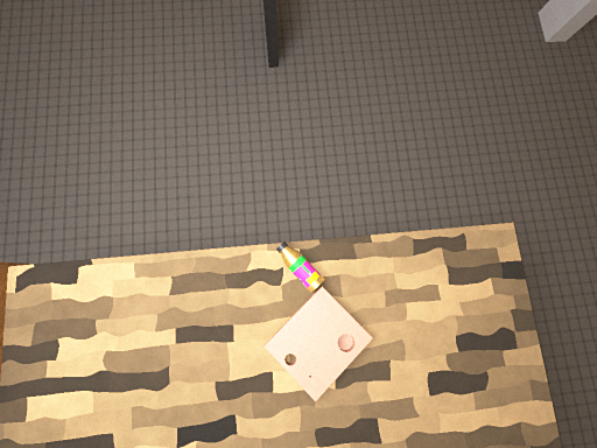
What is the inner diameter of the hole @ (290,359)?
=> around 28mm
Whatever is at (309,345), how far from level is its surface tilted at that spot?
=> around 0°
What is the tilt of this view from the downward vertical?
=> around 10°
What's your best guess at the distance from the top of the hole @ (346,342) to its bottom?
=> around 25mm
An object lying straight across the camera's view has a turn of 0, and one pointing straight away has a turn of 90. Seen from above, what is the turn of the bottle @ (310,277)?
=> around 47°
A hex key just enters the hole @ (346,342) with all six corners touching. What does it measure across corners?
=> around 43mm
